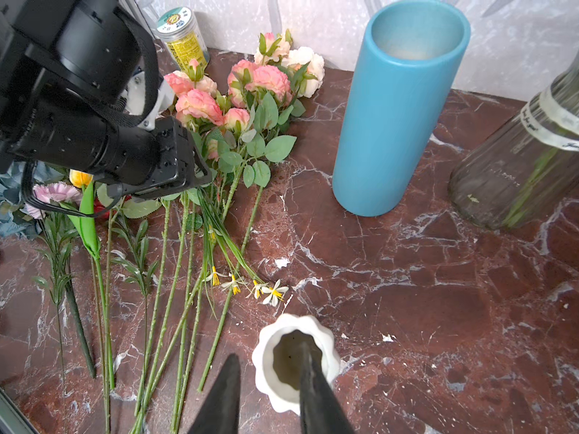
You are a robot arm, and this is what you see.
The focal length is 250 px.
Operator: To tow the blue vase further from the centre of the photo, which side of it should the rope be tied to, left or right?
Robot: right
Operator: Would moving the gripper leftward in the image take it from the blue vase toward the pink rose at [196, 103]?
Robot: yes
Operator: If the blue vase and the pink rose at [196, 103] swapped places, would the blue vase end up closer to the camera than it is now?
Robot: no
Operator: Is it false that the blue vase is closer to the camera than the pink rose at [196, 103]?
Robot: no
